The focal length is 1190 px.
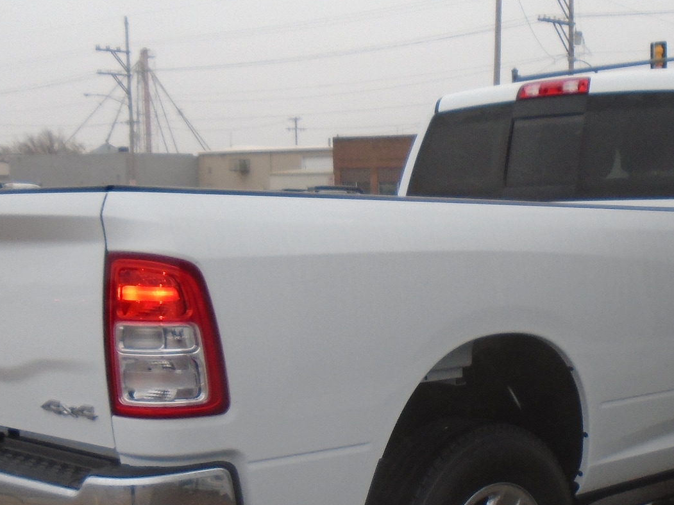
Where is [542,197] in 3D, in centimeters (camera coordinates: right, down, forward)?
(84, -23, 487)

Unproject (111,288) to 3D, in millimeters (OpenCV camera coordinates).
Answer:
(-499, 83, 2692)

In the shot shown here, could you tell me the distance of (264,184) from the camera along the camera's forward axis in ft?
246

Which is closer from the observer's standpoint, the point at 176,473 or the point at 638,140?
the point at 176,473

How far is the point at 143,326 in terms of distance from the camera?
2659 mm

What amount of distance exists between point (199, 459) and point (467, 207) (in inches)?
43.1

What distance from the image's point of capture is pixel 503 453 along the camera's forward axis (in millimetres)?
3320

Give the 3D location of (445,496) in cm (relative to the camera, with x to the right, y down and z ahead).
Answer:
(29, 66, 315)

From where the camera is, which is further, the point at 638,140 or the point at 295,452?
the point at 638,140

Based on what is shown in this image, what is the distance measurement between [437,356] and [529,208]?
0.61 m

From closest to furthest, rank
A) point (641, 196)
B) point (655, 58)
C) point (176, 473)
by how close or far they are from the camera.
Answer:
point (176, 473) < point (641, 196) < point (655, 58)

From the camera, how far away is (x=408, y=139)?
64.4 meters

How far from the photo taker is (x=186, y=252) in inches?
104

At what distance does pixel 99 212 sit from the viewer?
273cm

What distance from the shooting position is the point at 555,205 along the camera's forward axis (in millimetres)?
3566

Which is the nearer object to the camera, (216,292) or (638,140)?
(216,292)

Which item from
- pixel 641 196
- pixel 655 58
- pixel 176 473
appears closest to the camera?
pixel 176 473

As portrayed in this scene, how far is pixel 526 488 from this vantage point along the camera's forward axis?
11.3 feet

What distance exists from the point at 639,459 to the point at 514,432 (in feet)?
2.25

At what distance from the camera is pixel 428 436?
3.25m

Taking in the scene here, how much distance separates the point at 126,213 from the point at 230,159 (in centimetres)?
7914

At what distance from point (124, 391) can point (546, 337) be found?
52.0 inches

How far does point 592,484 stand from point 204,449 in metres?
1.56
